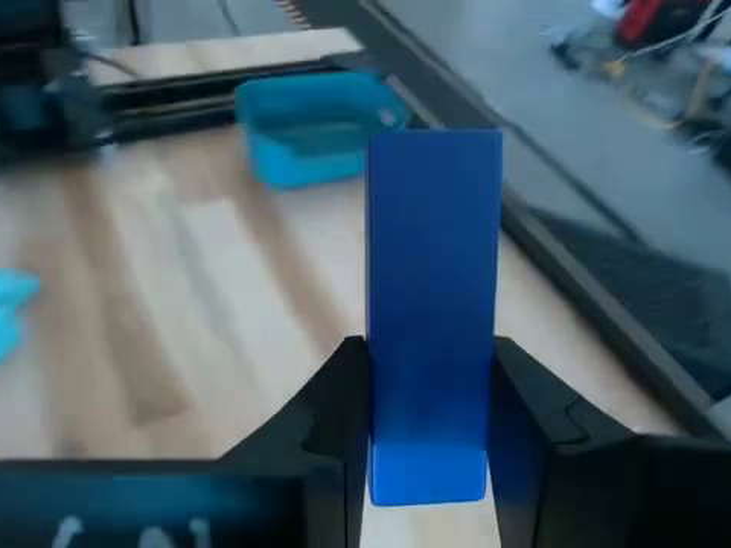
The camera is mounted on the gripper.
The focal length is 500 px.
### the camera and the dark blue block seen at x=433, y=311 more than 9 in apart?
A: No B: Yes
A

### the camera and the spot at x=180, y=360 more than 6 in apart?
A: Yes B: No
A

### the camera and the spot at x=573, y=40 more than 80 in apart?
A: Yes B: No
A

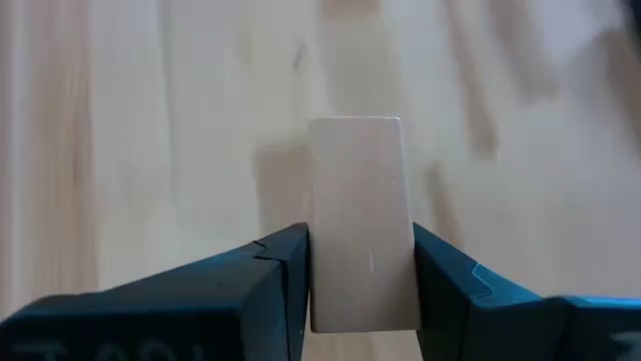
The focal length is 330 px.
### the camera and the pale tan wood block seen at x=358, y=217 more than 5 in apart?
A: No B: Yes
A

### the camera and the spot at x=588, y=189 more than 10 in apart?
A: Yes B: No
B

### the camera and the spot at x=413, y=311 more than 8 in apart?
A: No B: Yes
A

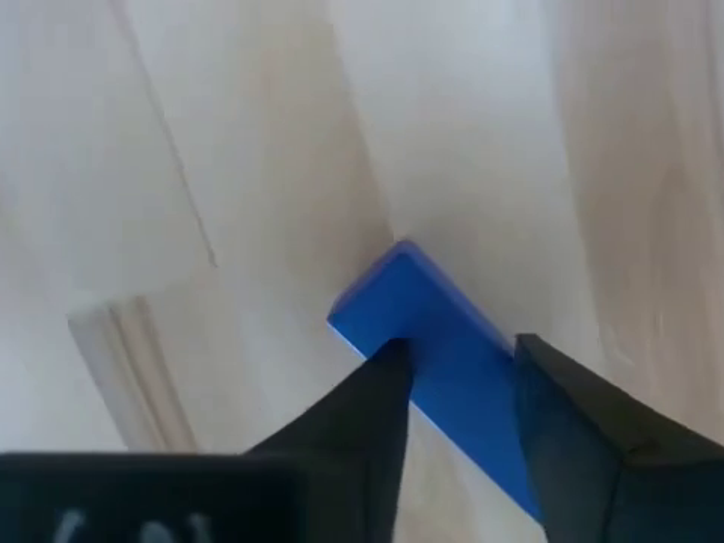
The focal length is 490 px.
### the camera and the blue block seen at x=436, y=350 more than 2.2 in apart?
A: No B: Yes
B

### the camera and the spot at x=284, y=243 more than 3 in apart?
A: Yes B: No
A

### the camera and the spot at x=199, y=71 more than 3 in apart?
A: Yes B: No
A

